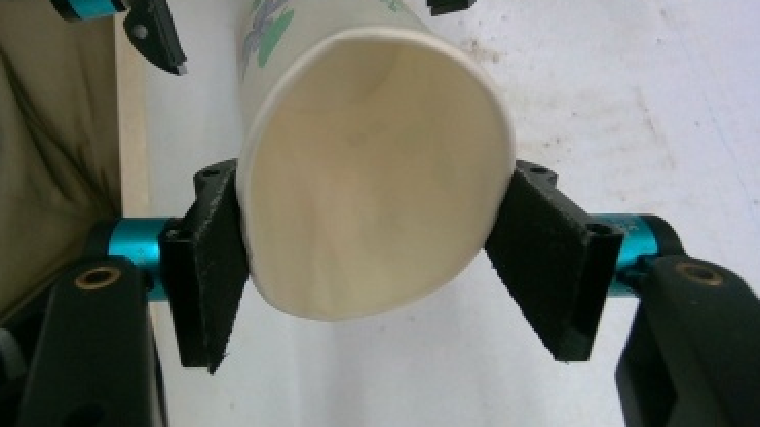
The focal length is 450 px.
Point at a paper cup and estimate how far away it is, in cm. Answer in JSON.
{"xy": [374, 163], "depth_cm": 12.9}
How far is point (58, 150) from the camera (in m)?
0.320
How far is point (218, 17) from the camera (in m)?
0.235
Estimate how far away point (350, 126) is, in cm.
14.0
